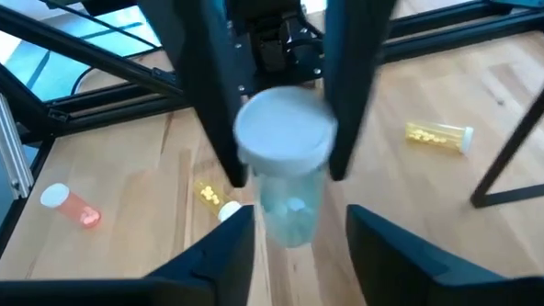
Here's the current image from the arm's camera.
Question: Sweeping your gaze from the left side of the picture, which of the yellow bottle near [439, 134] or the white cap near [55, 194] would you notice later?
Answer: the yellow bottle

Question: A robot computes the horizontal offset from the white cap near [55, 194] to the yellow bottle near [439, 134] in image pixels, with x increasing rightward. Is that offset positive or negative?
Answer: positive

